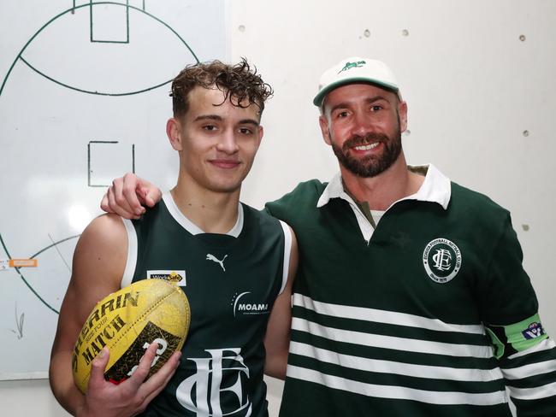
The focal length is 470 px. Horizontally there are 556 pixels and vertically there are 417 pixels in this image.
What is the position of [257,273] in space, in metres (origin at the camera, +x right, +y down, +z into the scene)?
(-0.05, 0.15, 1.07)

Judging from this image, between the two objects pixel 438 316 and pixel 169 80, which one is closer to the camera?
pixel 438 316

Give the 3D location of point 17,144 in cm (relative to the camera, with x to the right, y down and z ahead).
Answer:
(-75, -18, 136)

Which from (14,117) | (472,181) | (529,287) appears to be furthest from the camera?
(472,181)

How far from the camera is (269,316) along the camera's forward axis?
45.7 inches

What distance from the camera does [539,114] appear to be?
1617 mm

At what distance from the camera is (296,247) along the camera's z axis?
1184 millimetres

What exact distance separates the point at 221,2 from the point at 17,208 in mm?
860

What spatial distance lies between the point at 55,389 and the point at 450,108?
140cm

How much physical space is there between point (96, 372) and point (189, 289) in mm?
252

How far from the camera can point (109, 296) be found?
34.3 inches

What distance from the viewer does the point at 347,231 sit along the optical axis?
110 cm

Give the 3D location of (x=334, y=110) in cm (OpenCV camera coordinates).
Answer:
(14, -24, 115)

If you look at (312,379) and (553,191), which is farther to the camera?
(553,191)

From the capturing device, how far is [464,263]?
1.02 meters

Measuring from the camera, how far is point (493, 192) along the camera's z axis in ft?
5.27

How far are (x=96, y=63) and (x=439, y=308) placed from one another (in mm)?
1156

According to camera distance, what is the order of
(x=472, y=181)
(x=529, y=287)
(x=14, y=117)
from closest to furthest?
(x=529, y=287) → (x=14, y=117) → (x=472, y=181)

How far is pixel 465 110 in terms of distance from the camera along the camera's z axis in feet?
5.22

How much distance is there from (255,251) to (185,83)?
0.41 m

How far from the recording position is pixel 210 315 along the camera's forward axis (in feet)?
3.25

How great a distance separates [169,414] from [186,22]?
43.1 inches

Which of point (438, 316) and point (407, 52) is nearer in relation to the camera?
point (438, 316)
